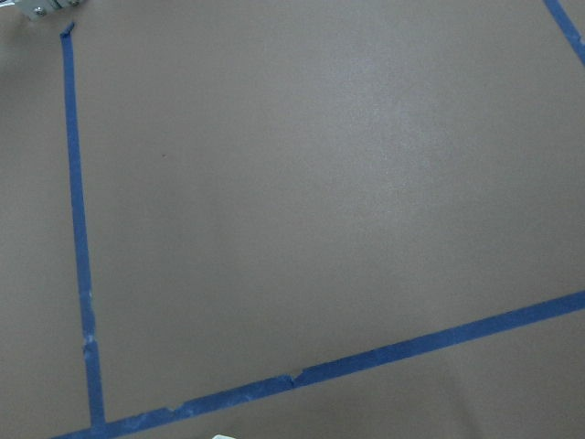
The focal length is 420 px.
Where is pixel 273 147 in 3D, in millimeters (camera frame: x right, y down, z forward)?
(-15, -54, 322)

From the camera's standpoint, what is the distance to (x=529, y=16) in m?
0.328

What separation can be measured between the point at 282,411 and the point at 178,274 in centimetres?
11.5

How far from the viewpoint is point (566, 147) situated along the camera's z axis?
288 mm

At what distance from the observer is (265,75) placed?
0.346 metres

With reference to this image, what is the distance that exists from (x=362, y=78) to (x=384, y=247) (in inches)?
5.43

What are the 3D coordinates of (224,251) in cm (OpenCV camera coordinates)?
(-4.9, 2.3, 30.0)

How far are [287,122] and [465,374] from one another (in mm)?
213

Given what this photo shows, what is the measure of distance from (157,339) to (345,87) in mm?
232

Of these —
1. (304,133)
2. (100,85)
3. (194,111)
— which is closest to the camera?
(304,133)

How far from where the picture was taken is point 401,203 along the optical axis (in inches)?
11.50

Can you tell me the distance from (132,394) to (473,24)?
368mm

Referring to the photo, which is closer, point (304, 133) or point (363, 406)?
point (363, 406)

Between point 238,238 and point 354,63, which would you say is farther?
point 354,63

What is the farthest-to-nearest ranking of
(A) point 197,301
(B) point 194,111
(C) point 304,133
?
(B) point 194,111 > (C) point 304,133 > (A) point 197,301

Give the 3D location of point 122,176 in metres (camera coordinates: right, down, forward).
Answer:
(-0.135, -0.033, 0.334)

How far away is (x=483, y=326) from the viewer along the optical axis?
0.258 meters

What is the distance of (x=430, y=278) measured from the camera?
0.272 meters

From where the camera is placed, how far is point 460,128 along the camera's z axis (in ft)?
0.999

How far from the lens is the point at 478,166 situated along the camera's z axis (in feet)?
0.960

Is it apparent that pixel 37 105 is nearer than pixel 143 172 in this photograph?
No

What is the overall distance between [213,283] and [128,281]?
63mm

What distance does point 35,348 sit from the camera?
295 mm
